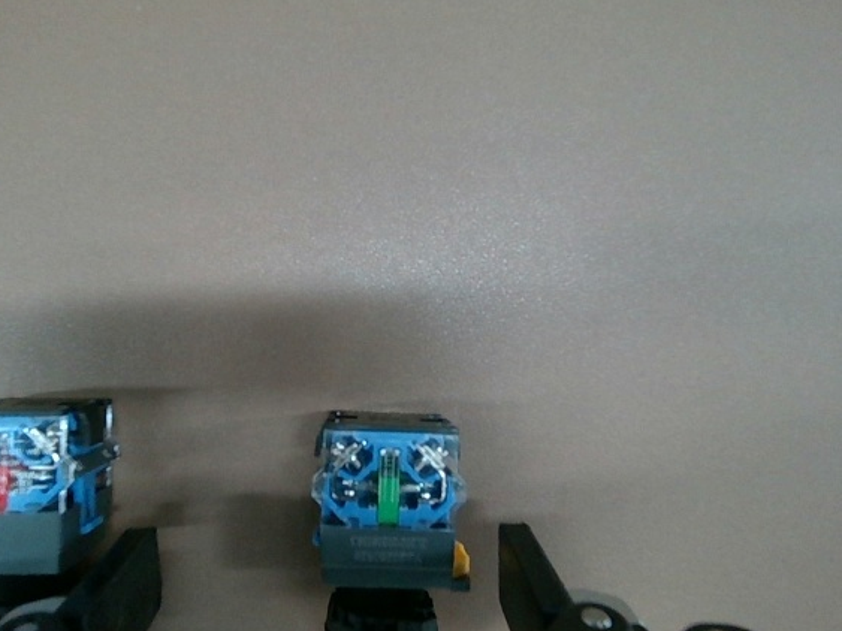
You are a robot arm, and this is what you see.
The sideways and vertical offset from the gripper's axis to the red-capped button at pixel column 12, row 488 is 7.5 centimetres to the left and 2.3 centimetres up.
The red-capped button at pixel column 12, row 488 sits 13.9 centimetres from the camera.
